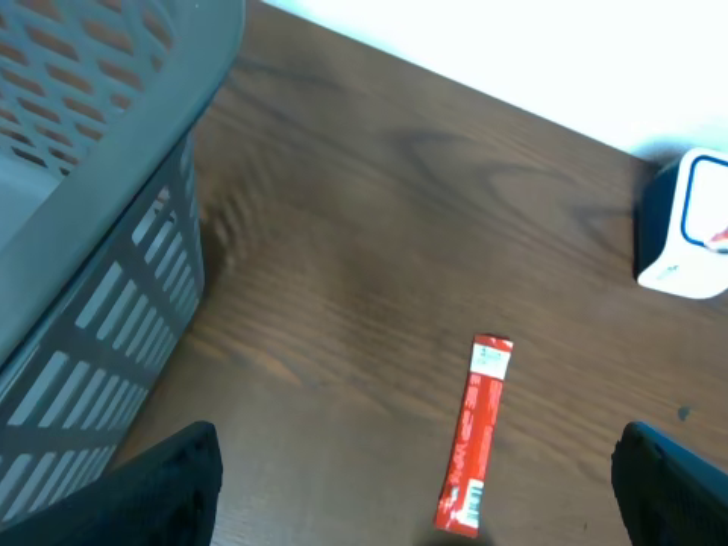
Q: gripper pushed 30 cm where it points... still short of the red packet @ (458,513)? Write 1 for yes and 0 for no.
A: 0
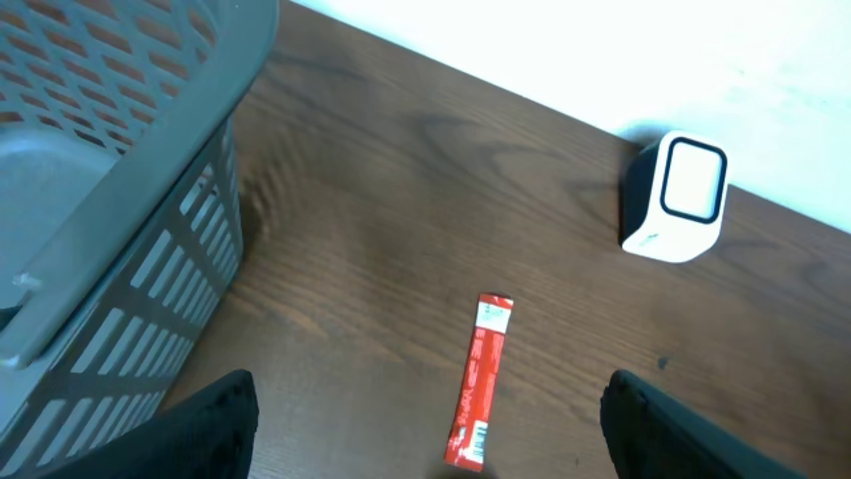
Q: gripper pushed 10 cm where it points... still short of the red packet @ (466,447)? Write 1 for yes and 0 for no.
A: 1
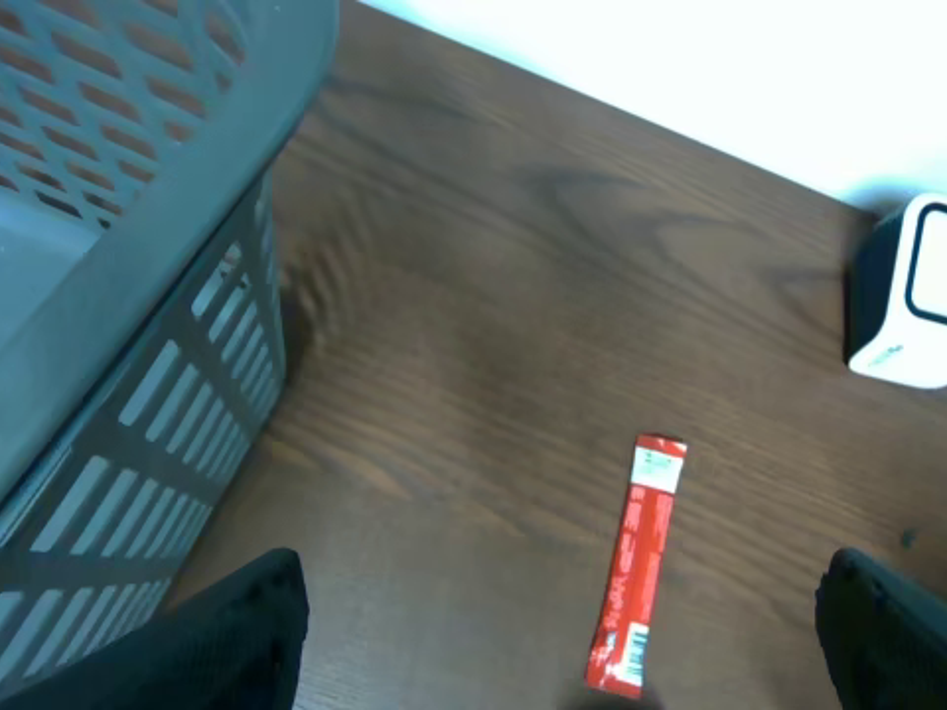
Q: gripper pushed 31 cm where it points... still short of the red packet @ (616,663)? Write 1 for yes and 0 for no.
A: 0
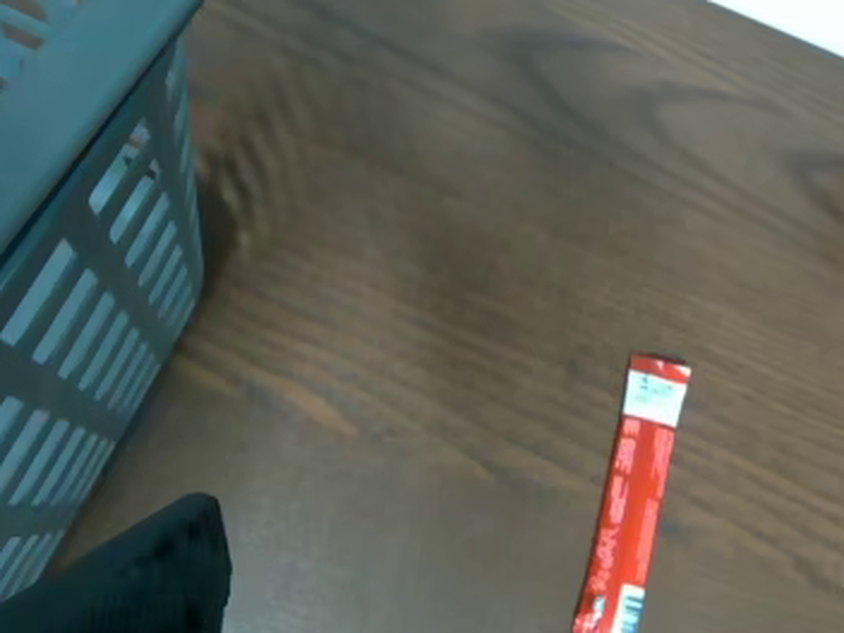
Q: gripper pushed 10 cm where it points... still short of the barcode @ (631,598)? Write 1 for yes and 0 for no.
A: 1
